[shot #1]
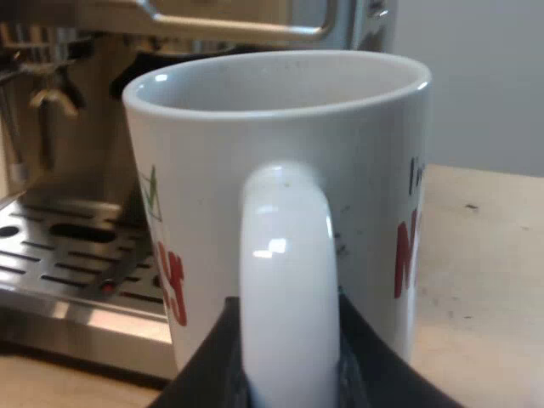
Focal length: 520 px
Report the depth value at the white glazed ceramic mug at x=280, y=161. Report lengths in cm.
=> 11.4 centimeters.
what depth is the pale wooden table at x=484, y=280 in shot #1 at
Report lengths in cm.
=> 47.6 centimeters.
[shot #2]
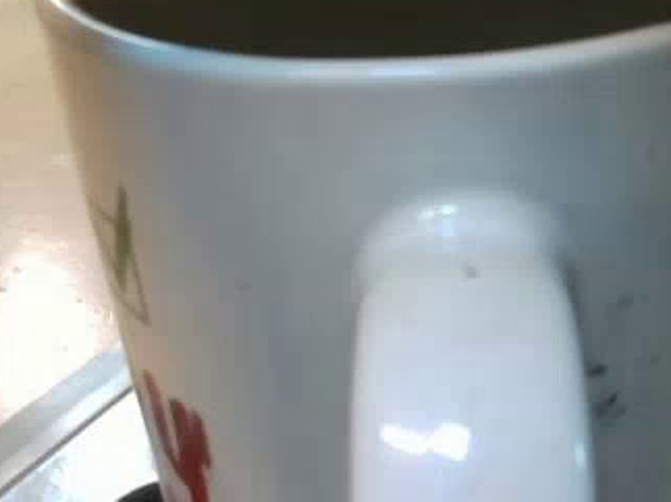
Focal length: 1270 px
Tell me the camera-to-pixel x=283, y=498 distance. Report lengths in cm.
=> 12.8 centimeters.
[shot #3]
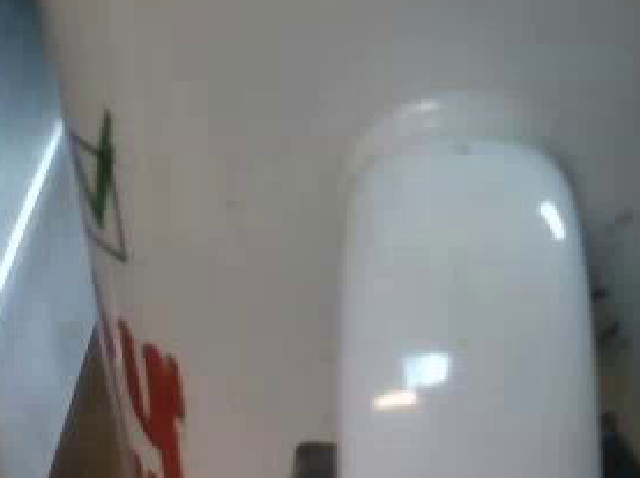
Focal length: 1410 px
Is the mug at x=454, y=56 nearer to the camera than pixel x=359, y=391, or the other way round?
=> Pixel x=359, y=391.
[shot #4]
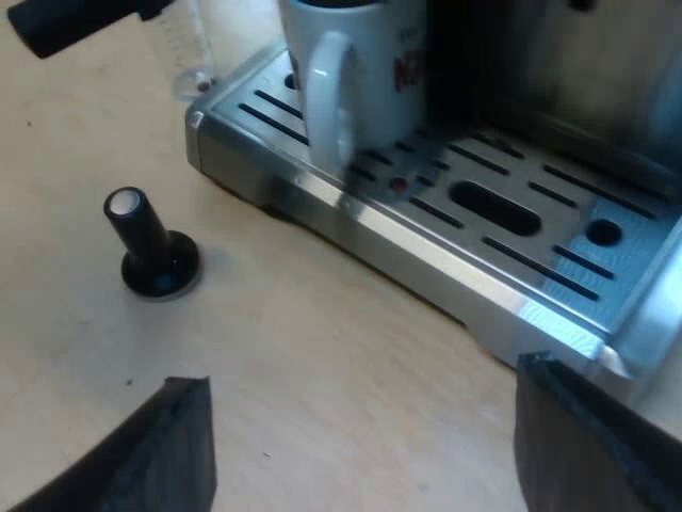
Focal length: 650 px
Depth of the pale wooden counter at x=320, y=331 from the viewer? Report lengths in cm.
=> 39.4 centimeters.
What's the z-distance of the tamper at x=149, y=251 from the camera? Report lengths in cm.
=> 39.6 centimeters.
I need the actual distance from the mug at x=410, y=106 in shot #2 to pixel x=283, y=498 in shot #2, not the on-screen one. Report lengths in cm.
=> 4.6 centimeters.
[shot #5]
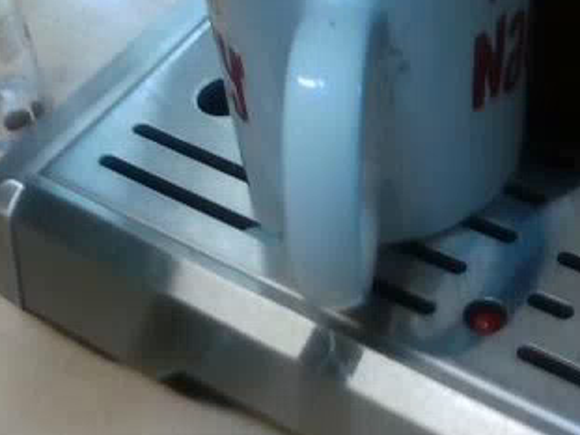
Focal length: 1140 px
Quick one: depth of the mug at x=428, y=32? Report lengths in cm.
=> 25.5 centimeters.
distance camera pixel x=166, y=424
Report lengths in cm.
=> 34.1 centimeters.
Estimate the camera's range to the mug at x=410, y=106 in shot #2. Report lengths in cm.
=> 10.3 centimeters.
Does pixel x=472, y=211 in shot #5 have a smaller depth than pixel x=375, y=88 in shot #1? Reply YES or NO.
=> NO.
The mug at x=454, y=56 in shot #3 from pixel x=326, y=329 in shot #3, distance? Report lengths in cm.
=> 2.8 centimeters.
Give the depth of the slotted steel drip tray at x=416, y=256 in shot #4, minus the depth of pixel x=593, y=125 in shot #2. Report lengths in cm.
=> 25.3 centimeters.
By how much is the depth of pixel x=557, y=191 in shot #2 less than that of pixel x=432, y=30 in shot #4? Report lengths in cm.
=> 27.0 centimeters.
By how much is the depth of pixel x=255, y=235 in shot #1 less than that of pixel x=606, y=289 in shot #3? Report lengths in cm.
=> 3.7 centimeters.
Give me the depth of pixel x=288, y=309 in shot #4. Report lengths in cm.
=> 40.5 centimeters.
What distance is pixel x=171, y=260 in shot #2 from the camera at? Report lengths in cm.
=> 12.1 centimeters.
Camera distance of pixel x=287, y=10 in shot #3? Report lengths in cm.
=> 11.3 centimeters.
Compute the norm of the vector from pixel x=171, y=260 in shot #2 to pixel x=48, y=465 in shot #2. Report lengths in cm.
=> 11.2 centimeters.
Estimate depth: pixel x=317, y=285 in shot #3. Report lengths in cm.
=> 12.4 centimeters.
